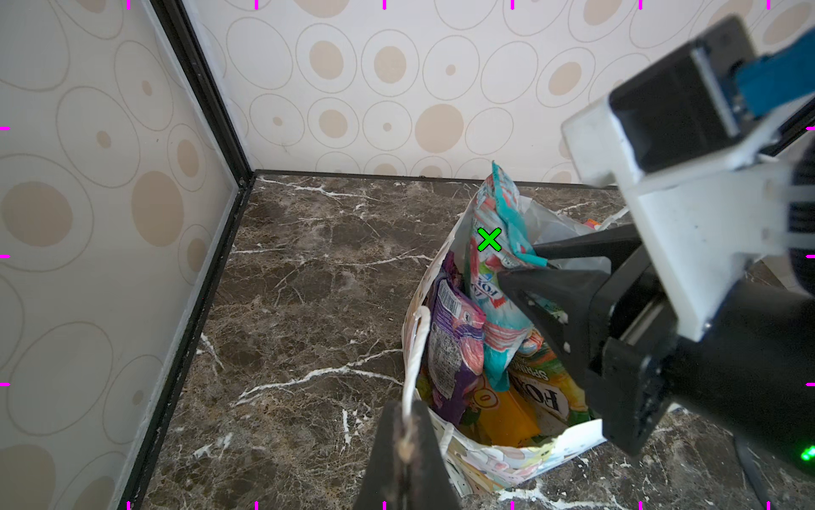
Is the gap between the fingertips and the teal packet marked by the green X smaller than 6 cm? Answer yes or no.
No.
